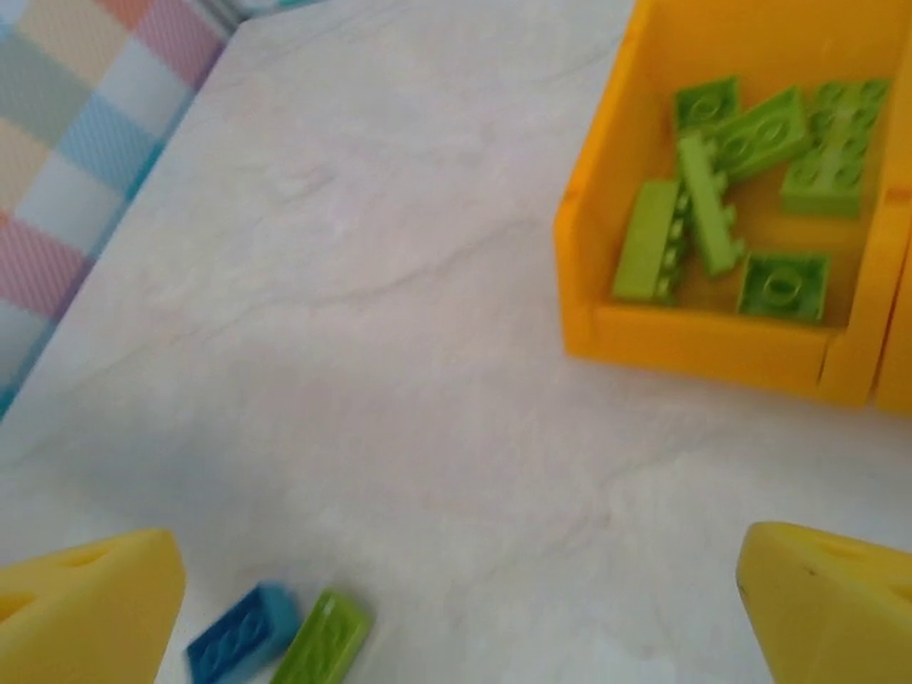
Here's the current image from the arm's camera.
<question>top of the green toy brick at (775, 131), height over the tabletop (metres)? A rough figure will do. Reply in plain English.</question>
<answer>Its top is 0.03 m up.</answer>
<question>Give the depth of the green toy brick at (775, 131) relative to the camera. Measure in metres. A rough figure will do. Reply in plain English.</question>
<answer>Depth: 0.26 m.</answer>
